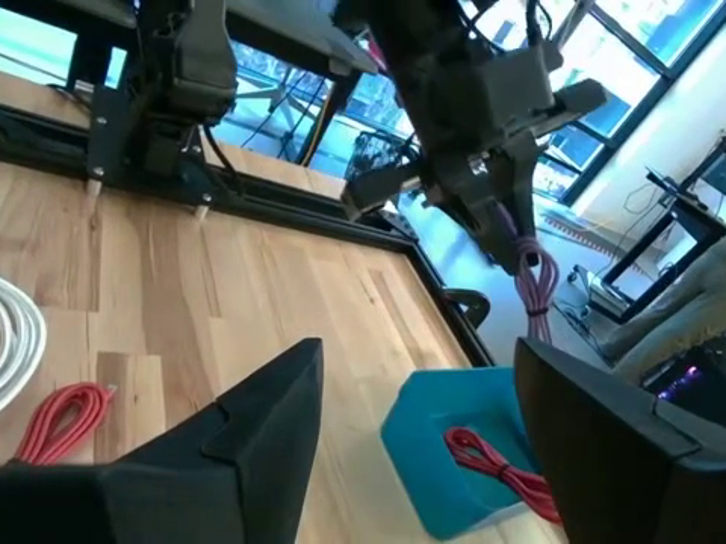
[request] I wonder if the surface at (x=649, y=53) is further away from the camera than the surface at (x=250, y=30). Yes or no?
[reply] Yes
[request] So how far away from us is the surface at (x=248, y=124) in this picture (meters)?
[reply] 2.957 m
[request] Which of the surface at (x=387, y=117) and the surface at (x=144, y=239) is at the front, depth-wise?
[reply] The surface at (x=144, y=239)
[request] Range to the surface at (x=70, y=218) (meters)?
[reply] 0.449 m
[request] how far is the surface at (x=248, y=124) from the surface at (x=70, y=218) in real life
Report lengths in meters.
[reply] 2.677 m
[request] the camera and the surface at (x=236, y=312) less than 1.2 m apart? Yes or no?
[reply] Yes
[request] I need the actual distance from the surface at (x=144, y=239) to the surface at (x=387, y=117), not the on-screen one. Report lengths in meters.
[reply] 3.269 m
